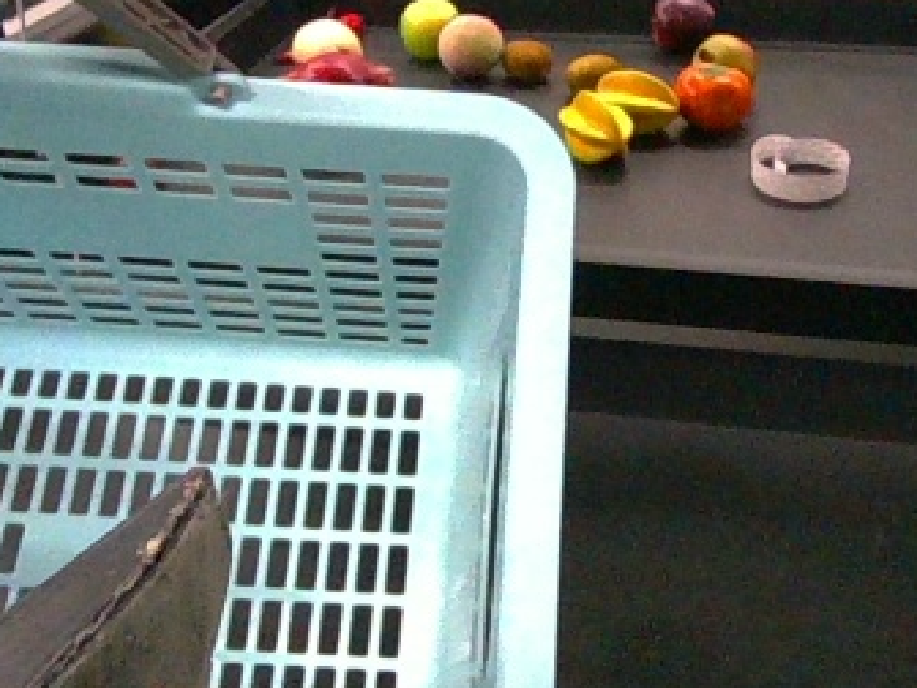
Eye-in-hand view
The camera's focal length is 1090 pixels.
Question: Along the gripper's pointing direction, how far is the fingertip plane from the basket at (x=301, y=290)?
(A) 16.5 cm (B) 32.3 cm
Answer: B

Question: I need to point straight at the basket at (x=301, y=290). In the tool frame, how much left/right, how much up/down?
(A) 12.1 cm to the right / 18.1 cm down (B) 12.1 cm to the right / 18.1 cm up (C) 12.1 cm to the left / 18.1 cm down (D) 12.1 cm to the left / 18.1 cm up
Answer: C

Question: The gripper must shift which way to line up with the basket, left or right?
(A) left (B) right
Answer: A

